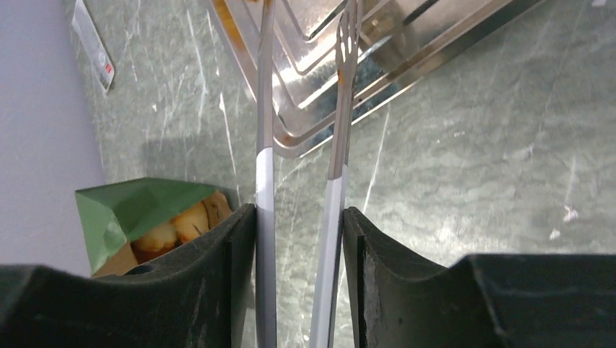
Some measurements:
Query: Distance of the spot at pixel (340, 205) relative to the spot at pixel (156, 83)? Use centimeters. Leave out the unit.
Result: 43.5
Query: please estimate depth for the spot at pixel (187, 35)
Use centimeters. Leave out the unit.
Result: 39.2
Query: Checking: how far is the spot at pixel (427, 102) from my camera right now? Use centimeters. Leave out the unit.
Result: 22.4
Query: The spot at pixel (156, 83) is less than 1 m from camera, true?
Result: yes
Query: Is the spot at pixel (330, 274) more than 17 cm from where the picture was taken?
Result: no
